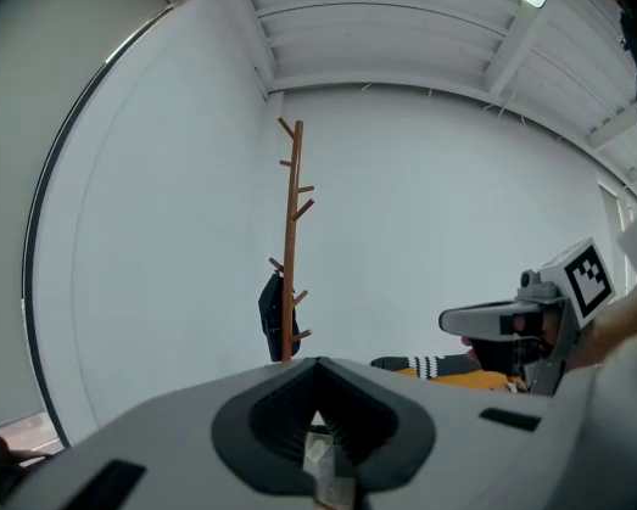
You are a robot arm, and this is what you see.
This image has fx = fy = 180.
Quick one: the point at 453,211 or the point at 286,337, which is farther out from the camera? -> The point at 453,211.
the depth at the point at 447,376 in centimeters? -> 79.6 centimetres.
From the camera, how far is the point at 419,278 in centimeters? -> 101.7 centimetres.
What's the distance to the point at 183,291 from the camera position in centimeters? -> 63.1 centimetres.
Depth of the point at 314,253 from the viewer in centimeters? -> 111.4 centimetres.
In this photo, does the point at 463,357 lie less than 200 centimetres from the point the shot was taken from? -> Yes.
